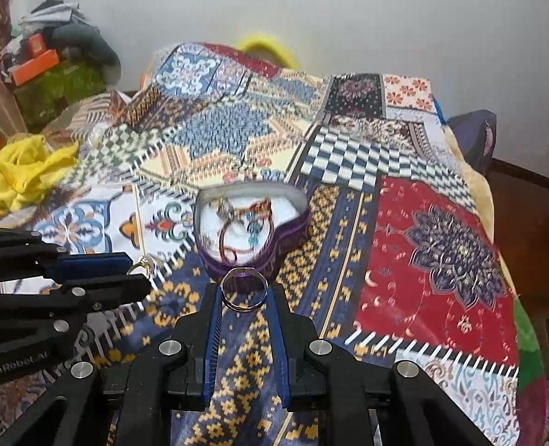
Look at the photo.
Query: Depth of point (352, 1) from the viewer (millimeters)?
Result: 958
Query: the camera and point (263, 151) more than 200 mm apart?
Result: Yes
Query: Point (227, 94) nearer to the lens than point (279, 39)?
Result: Yes
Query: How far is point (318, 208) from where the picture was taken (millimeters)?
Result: 270
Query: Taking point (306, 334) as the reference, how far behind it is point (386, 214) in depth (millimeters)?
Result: 167
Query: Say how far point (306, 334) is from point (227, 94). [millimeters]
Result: 566
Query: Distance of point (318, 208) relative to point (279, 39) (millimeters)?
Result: 1241
